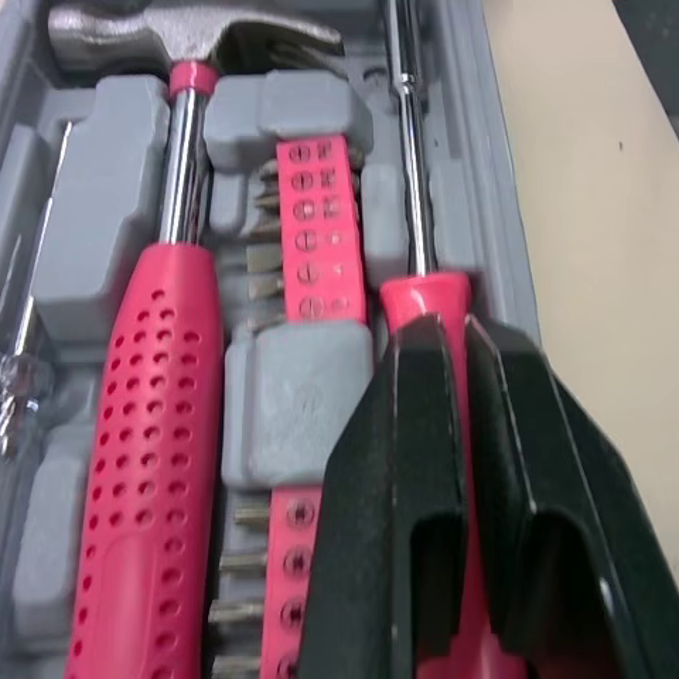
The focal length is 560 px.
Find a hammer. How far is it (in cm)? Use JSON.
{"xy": [163, 412], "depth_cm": 9.6}
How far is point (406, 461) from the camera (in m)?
0.061
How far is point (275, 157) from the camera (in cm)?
12.3
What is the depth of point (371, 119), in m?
0.134
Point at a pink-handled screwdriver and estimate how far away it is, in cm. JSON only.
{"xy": [410, 170], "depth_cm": 12.1}
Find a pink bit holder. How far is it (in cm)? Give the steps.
Position in the image: (311, 212)
Edges: (280, 233), (358, 228)
Apparent span = √((358 - 280)² + (233 - 228)²) = 78 px
Physical span ≈ 1.6 cm
Depth = focal length · physical span / apparent span = 560 · 1.6 / 78 = 11.5 cm
